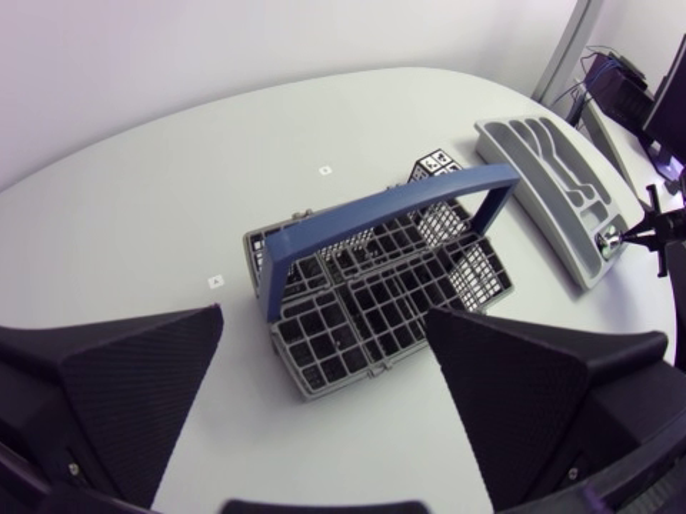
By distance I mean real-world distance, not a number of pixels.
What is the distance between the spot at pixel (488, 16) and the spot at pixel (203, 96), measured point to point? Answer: 32.3 inches
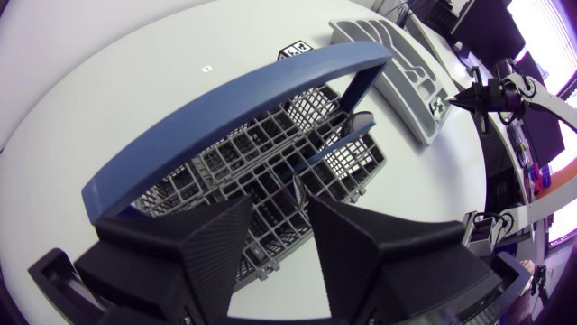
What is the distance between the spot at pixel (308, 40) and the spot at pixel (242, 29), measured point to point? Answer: 6.2 inches
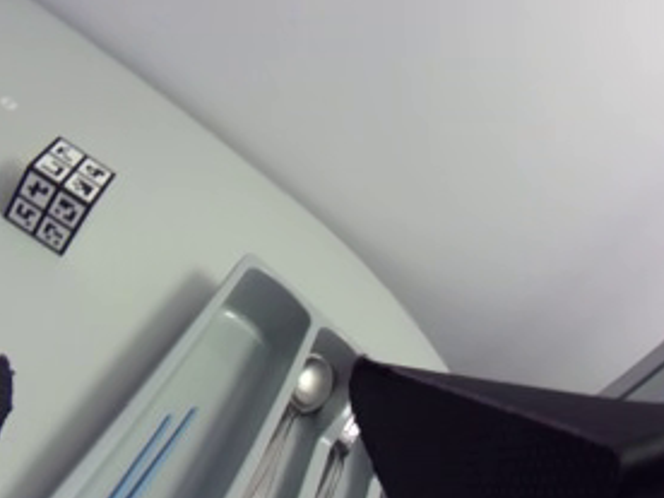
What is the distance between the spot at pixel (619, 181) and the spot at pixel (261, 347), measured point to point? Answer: 23.0 inches
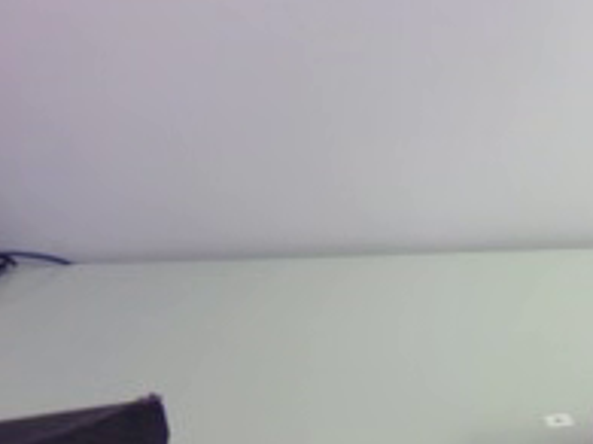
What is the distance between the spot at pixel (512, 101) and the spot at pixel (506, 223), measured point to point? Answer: 5.7 inches
